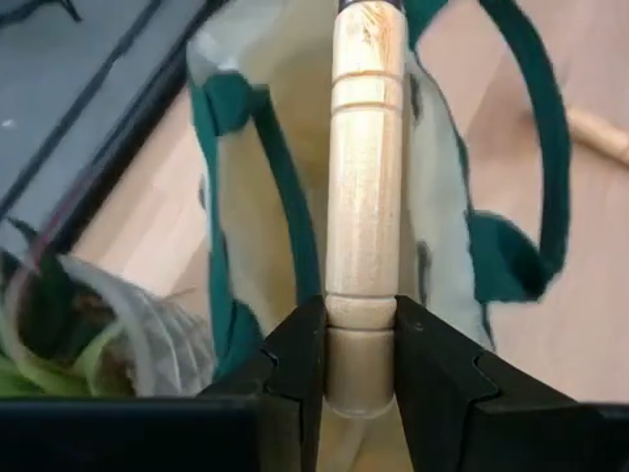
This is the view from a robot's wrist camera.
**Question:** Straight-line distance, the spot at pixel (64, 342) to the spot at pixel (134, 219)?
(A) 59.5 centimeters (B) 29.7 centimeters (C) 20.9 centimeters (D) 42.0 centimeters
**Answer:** C

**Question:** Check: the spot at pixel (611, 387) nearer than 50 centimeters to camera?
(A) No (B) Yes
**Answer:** B

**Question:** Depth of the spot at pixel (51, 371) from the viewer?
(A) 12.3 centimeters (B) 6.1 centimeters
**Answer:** A

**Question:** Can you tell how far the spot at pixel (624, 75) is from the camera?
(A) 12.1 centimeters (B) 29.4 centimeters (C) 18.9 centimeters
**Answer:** B

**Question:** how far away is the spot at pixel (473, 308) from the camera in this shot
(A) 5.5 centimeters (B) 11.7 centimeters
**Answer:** B

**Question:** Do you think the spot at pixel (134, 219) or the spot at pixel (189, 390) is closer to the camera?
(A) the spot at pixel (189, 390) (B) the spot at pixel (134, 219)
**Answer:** A

